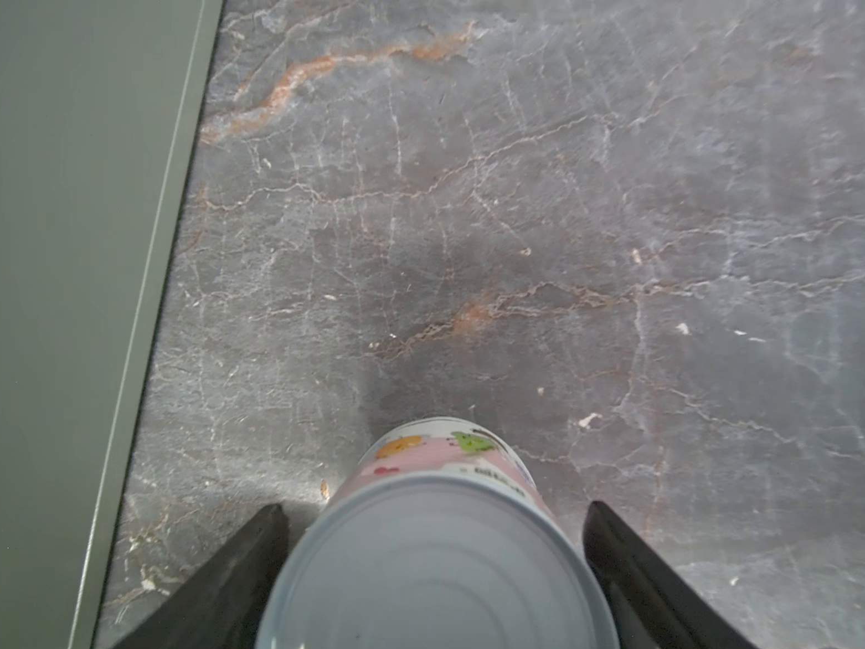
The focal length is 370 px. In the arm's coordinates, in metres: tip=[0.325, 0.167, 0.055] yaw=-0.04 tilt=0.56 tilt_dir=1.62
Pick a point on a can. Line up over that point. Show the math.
Can: at (380, 589)
Going straight down, the gripper lands at: (431, 530)
Error right in the picture ~ -0.007 m
Error up in the picture ~ 0.005 m (as if seen from straight overhead; perspective puts the point's pixel below the landing spot)
Picture right, in the arm's axes = (cos(yaw), sin(yaw)) = (cos(-0.04), sin(-0.04)) = (0.999, -0.040)
Picture up, in the arm's axes = (-sin(yaw), cos(yaw)) = (0.040, 0.999)
Move = error right * picture right + error up * picture up = -0.007 * (0.999, -0.040) + 0.005 * (0.040, 0.999) = (-0.007, 0.005) m
Target = tip + move = (0.325, 0.167) + (-0.007, 0.005) = (0.318, 0.172) m
Length of the move = sqrt((-0.007)**2 + 0.005**2) = 0.009 m
Lined up already (within 0.02 m)? 0.009 < 0.02, so yes
